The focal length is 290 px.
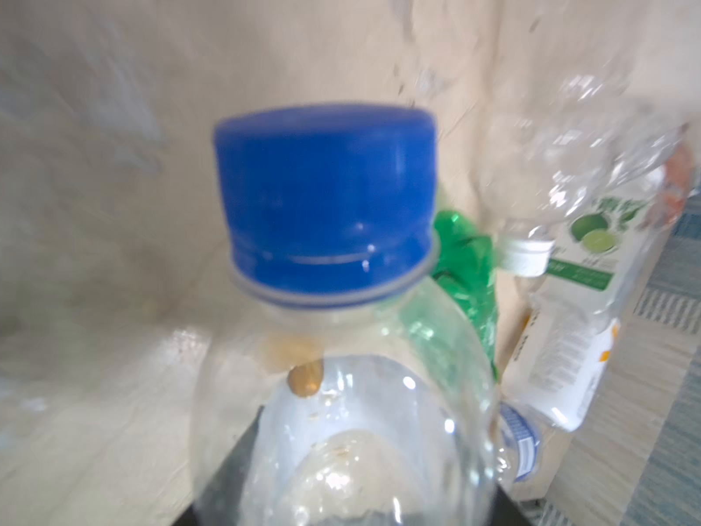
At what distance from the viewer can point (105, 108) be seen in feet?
0.285

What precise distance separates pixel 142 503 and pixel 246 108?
0.520ft

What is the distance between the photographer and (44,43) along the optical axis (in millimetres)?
77

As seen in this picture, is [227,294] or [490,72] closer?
[227,294]

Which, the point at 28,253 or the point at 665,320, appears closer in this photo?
the point at 28,253

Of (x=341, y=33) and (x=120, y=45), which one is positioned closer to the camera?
(x=120, y=45)

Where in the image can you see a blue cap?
(324, 195)

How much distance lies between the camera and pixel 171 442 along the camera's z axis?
0.127 metres

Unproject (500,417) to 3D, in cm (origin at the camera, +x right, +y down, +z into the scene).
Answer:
(11.9, 11.5, 23.8)

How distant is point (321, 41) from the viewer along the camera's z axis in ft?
0.382

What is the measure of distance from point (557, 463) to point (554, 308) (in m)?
0.530

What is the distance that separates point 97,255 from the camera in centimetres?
9.6

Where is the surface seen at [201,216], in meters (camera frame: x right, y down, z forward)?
(-0.056, -0.016, 0.110)

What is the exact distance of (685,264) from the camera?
0.654 meters

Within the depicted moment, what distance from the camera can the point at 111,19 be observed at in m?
0.082

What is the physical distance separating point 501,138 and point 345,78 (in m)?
0.101

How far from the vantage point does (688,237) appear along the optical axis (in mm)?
668

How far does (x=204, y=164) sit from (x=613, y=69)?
0.189 metres
